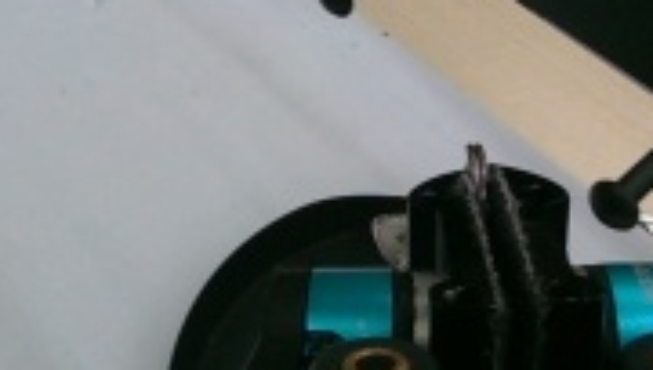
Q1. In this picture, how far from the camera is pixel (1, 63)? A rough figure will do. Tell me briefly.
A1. 40 cm.

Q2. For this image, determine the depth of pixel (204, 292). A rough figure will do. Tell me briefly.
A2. Approximately 29 cm.

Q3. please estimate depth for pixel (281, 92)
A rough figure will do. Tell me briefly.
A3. Somewhere near 38 cm.

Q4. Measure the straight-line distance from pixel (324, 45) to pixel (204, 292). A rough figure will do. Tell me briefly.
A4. About 15 cm, straight-line.

